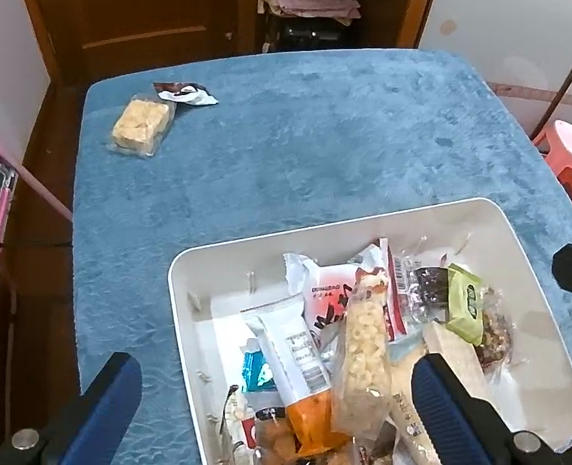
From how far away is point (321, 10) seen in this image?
1.136 m

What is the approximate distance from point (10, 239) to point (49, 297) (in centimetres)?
25.6

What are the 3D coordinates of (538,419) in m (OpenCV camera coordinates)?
(0.256, 0.182, 0.306)

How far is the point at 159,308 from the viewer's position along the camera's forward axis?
14.32 inches

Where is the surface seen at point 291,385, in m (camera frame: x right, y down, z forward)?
(0.004, 0.114, 0.284)

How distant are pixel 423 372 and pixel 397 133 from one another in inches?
18.32

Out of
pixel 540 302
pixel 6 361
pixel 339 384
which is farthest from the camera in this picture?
pixel 6 361

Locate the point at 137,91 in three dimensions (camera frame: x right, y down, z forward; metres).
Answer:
(-0.215, -0.210, 0.532)

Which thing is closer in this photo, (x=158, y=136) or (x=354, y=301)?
(x=354, y=301)

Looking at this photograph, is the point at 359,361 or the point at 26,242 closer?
the point at 359,361

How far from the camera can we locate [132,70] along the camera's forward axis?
158.2 centimetres

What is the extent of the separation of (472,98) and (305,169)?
352 millimetres

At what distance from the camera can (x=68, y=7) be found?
1.239m

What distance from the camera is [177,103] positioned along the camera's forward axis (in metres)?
0.521

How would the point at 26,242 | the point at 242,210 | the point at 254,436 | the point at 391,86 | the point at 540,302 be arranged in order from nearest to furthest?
the point at 254,436 → the point at 540,302 → the point at 242,210 → the point at 391,86 → the point at 26,242

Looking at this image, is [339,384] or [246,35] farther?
[246,35]

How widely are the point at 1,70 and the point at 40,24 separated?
373mm

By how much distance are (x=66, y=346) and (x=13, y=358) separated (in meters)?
0.187

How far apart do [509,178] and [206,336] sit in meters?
0.453

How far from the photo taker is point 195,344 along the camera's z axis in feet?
1.088

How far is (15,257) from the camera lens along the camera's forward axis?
3.527 ft

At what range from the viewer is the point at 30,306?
3.282 ft

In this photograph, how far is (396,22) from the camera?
3.203 ft
